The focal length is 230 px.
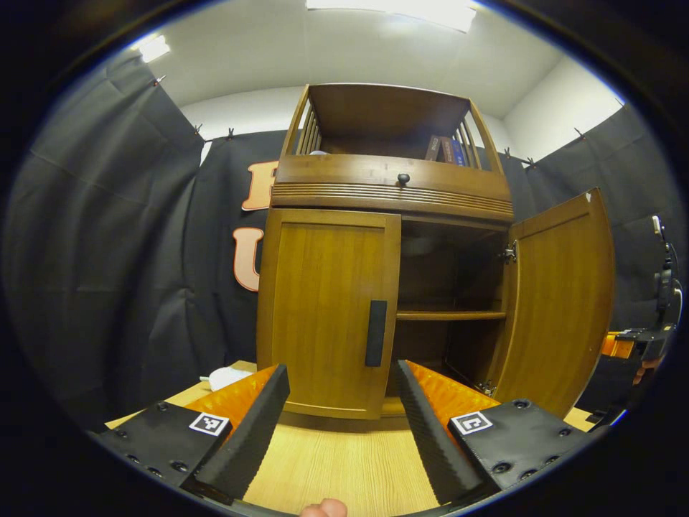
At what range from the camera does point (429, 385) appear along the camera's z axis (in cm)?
10.7

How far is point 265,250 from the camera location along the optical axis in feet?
1.499

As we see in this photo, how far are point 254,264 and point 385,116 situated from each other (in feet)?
2.983

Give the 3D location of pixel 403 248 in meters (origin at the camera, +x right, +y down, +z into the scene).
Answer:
(0.212, -0.043, 0.800)

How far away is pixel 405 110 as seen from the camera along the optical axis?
27.00 inches

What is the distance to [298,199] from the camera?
47.5cm

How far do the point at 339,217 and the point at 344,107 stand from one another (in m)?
0.622

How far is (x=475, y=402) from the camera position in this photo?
78mm

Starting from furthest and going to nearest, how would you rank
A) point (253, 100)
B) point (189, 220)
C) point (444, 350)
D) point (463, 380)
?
point (253, 100) > point (189, 220) > point (444, 350) > point (463, 380)

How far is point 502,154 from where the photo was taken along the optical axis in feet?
3.410

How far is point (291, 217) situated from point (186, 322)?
2.759 feet

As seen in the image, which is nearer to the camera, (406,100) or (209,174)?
(406,100)

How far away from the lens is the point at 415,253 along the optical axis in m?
0.799

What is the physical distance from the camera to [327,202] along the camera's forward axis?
47.1cm

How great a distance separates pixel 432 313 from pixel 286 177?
1.547ft

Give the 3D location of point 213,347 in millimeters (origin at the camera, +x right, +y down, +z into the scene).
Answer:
(-662, 510, 944)

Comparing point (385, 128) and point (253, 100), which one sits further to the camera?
point (253, 100)

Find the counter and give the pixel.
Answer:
(344, 467)
